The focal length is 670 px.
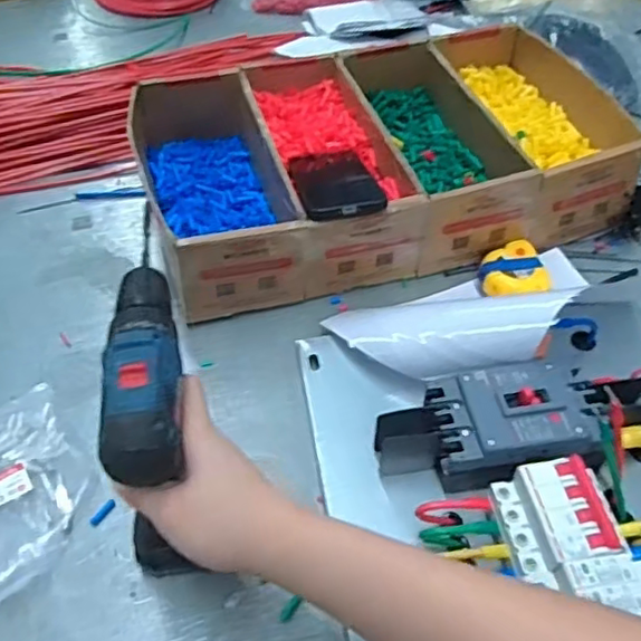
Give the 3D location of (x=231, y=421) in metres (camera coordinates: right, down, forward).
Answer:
(-0.084, 0.094, 0.631)

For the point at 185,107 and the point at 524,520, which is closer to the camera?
the point at 524,520

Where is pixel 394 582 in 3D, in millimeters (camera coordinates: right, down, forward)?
(39, 141, 374)

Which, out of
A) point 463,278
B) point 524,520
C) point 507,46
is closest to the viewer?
point 524,520

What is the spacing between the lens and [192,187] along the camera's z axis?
0.799 meters

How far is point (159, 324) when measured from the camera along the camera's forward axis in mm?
434

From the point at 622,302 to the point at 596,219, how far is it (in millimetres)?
118

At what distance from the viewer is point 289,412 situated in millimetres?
637

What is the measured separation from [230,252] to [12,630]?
35.6 cm

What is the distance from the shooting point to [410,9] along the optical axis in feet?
3.829

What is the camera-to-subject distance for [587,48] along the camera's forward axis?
977 millimetres

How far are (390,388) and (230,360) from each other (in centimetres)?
16.1

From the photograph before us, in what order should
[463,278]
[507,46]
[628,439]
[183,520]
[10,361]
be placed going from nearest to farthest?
[183,520] → [628,439] → [10,361] → [463,278] → [507,46]

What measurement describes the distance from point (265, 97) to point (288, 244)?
282mm

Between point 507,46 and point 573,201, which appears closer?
point 573,201

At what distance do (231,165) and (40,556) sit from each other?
50.0 cm

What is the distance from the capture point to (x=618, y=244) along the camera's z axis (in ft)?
2.614

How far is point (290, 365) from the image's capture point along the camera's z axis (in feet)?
2.222

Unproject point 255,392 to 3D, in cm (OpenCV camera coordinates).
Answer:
(-6.4, 7.0, 65.6)

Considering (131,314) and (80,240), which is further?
(80,240)

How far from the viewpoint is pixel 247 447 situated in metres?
0.617

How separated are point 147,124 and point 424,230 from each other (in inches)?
14.66

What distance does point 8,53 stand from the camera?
3.575 feet
